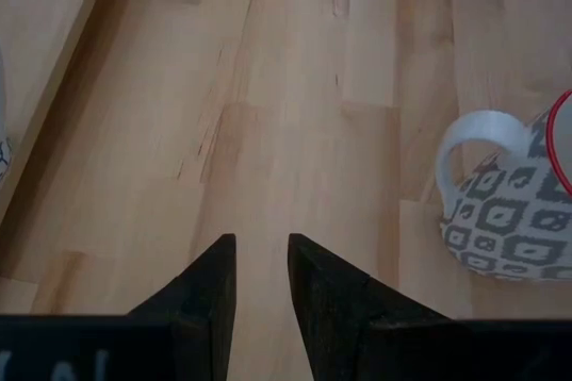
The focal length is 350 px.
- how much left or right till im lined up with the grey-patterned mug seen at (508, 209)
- Roughly 0.123 metres right.
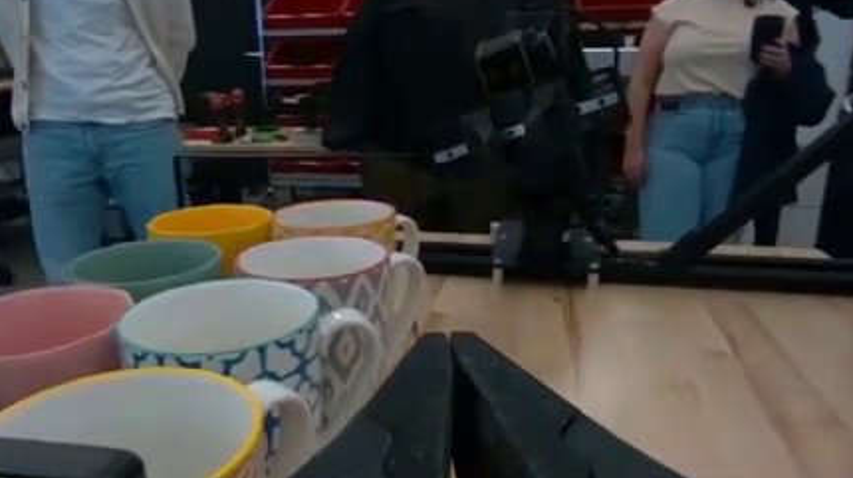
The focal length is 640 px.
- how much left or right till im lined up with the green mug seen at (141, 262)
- Roughly 0.175 metres left.
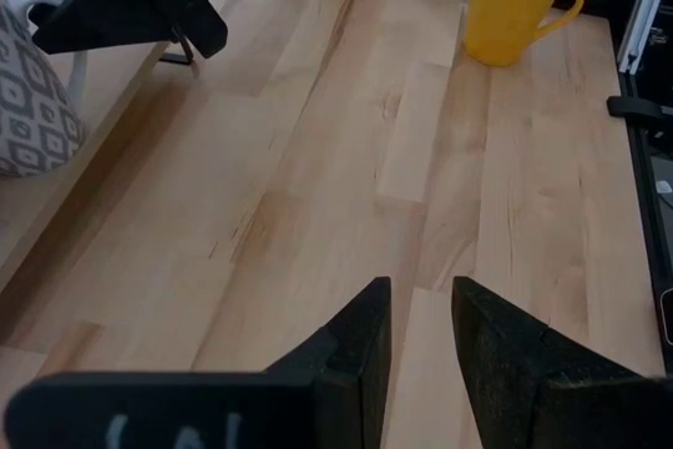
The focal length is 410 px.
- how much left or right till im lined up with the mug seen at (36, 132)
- Roughly 0.239 metres left.
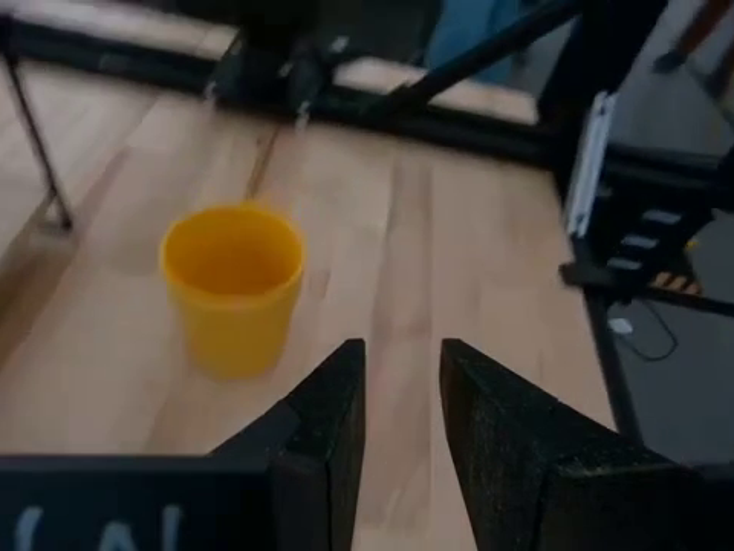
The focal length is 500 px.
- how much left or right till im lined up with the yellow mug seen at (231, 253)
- Roughly 0.106 metres left.
